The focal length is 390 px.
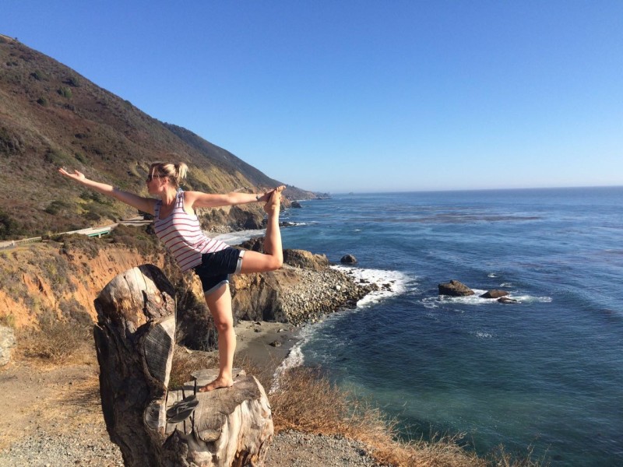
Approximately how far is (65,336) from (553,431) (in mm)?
16430

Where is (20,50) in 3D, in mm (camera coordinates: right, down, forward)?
(-53454, -33704, 72312)

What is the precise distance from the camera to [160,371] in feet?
10.5

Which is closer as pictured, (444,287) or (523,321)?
(523,321)

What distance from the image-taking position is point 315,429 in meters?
8.38

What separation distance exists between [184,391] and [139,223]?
28.7 meters

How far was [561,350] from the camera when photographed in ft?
68.1

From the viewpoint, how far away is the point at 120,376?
11.0ft

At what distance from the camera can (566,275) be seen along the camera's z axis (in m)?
35.6

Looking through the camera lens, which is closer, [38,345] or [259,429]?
[259,429]

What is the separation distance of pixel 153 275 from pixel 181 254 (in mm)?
343

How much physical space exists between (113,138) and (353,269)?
41749 millimetres

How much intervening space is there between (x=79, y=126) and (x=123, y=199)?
61.8m

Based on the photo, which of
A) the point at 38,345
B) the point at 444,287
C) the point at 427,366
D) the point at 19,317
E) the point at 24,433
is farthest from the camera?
the point at 444,287

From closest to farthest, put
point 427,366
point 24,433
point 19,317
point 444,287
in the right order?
point 24,433 < point 19,317 < point 427,366 < point 444,287

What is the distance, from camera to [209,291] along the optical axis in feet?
11.7

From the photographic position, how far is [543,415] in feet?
50.2

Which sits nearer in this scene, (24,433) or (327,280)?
(24,433)

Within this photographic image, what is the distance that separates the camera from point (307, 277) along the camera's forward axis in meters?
33.2

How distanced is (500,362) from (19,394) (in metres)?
19.7

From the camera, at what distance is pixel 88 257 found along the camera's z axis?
1873cm

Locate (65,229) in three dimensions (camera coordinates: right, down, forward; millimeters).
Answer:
(-15180, -216, 24234)

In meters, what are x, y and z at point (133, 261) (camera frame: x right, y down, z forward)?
(-9.57, 1.49, 21.16)
